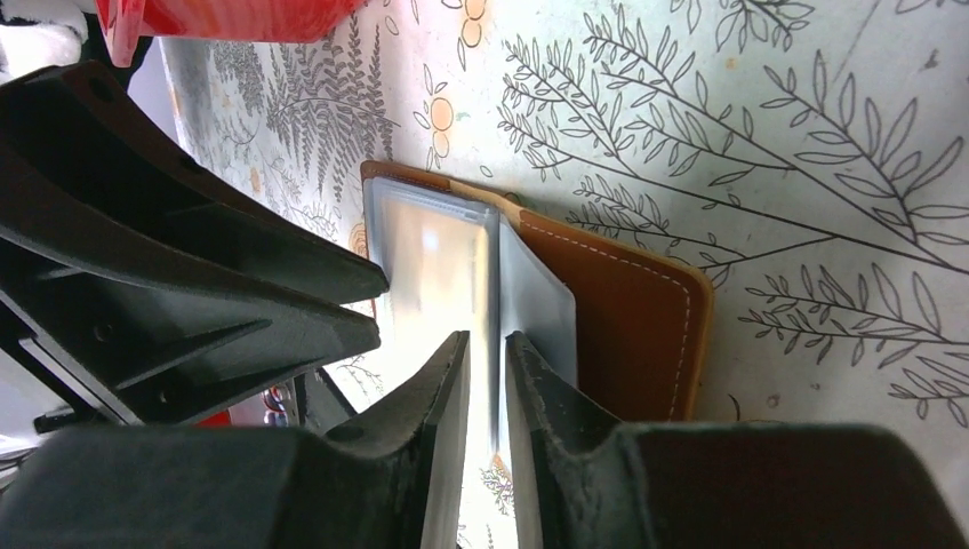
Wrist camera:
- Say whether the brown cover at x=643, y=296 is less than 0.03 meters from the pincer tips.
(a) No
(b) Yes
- a
